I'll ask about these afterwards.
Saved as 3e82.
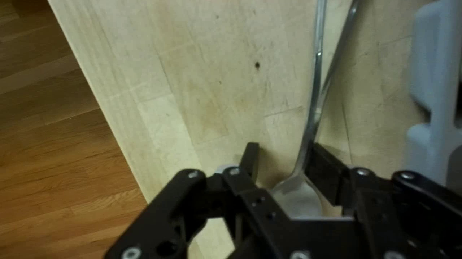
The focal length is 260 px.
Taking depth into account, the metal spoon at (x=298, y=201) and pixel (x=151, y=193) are 9.8 cm apart.
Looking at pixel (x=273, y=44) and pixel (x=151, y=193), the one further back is pixel (x=151, y=193).
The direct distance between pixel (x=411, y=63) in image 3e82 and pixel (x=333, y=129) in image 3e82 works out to 5.4 cm.
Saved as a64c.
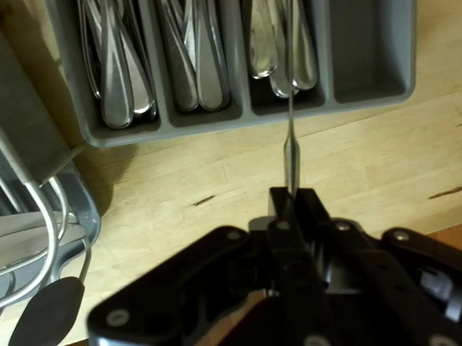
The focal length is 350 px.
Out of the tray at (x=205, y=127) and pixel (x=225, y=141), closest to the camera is the tray at (x=205, y=127).
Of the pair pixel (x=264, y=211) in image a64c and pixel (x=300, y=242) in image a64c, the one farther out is pixel (x=264, y=211) in image a64c.
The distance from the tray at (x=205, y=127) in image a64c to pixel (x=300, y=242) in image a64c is 16.2 cm.
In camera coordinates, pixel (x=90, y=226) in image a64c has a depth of 27.5 cm.
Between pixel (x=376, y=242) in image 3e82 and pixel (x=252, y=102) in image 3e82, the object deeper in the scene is pixel (x=252, y=102) in image 3e82.
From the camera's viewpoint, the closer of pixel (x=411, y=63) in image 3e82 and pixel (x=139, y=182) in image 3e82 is pixel (x=411, y=63) in image 3e82.
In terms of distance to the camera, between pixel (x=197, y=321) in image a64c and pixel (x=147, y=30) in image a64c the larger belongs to pixel (x=147, y=30) in image a64c.
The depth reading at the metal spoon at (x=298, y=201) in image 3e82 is 17.7 cm.
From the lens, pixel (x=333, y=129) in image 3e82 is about 16.1 cm away.
